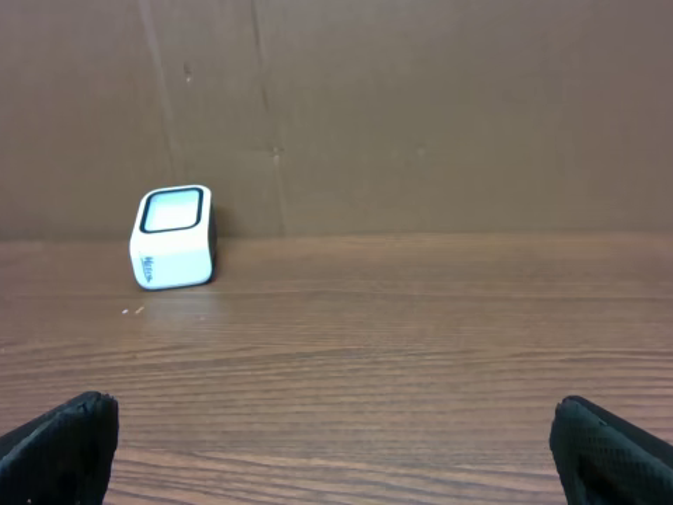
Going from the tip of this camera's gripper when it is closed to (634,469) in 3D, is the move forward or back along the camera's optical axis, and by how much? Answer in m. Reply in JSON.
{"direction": "back", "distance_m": 0.026}

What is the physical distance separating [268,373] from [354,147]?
0.321 meters

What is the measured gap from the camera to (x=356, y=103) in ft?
1.844

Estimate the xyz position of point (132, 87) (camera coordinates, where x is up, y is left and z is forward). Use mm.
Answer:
(216, 267, 593)

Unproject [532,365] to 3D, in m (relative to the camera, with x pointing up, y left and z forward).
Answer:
(-0.093, -0.161, 0.372)

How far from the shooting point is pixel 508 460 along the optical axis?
0.293 metres

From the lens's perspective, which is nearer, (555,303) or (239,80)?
(555,303)

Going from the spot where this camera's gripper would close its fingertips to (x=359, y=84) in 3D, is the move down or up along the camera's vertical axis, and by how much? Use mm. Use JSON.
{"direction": "up", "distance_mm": 239}

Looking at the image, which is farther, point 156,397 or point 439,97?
point 439,97

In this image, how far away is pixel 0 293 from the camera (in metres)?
0.560

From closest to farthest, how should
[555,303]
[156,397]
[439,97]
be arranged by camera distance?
[156,397] → [555,303] → [439,97]

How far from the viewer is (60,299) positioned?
0.533 metres

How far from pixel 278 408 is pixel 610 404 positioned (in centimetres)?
24.5

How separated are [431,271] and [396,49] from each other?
262mm

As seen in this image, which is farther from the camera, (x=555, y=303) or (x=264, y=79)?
(x=264, y=79)

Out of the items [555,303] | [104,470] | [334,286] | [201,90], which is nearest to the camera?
[104,470]

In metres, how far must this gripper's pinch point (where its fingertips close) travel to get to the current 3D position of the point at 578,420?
0.047

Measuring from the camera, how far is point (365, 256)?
57.5cm

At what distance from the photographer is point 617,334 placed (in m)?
0.399

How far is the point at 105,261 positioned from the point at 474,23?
21.88 inches

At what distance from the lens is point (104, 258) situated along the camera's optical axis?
62.8 cm

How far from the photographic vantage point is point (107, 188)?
0.665m

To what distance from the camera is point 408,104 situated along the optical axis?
1.820 ft

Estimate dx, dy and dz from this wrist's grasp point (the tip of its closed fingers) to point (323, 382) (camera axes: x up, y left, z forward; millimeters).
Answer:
(-72, 11, 279)

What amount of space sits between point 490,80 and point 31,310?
592mm

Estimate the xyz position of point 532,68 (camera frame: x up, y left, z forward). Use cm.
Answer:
(21.2, -22.5, 51.9)

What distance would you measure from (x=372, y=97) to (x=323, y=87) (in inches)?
2.43
